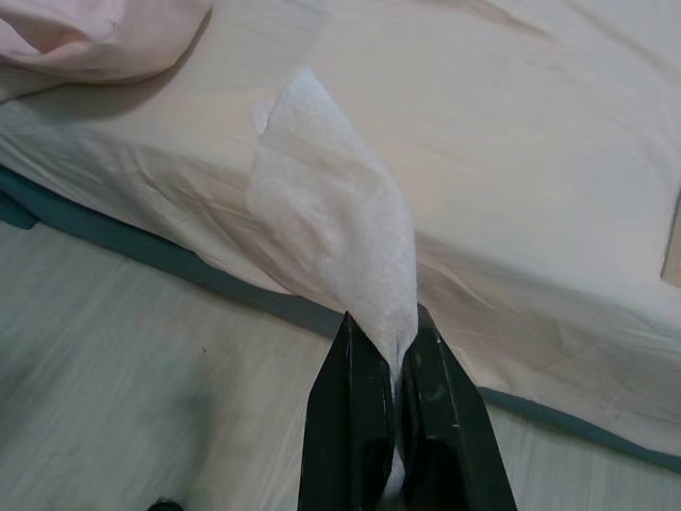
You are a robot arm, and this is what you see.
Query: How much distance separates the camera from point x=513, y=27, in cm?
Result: Roughly 56.3 cm.
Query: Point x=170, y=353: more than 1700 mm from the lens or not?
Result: no
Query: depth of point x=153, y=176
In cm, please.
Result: Estimated at 49.5 cm.
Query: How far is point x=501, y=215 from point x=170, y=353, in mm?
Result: My estimate is 657 mm.
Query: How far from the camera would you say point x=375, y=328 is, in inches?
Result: Roughly 2.9 in.
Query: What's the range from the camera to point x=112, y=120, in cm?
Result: 48.4 cm, roughly.
